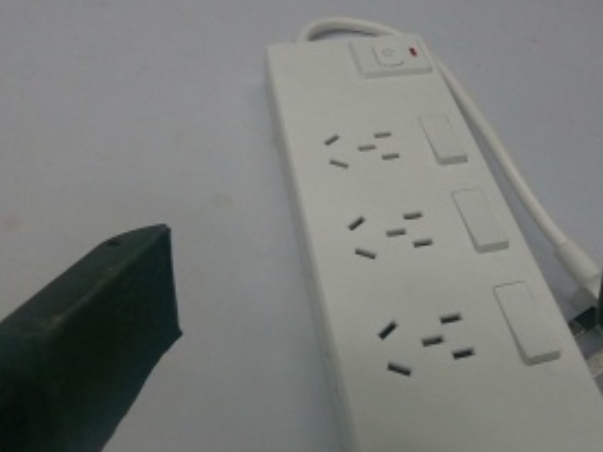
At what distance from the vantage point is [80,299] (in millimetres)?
70

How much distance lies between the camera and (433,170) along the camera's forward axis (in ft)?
0.659

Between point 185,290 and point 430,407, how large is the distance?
0.104 metres

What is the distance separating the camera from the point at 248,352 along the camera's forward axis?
18.3 centimetres

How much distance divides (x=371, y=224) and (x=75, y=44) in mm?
204

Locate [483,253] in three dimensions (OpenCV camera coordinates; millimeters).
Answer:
(71, 11, 179)

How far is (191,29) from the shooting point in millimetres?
287

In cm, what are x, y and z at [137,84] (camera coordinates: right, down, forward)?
(-8.7, -7.5, 26.0)

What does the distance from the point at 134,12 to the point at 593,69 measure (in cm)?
28.5

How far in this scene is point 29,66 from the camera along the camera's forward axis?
26.4cm

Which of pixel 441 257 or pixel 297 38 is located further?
pixel 297 38

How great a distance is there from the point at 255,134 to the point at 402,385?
144 millimetres

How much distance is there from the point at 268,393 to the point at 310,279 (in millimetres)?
44

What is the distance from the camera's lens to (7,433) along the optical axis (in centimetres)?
6.3

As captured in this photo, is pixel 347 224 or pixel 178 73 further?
pixel 178 73

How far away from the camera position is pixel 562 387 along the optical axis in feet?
0.498

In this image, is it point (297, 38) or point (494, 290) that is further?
point (297, 38)

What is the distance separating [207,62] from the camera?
0.271 metres

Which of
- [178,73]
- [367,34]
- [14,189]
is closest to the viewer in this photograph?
[14,189]

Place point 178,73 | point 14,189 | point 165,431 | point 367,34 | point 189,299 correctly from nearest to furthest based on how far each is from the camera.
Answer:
point 165,431
point 189,299
point 14,189
point 178,73
point 367,34

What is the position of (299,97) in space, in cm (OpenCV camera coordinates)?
(-0.1, -6.0, 22.3)

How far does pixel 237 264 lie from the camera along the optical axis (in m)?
0.203

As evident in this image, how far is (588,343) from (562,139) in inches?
4.79
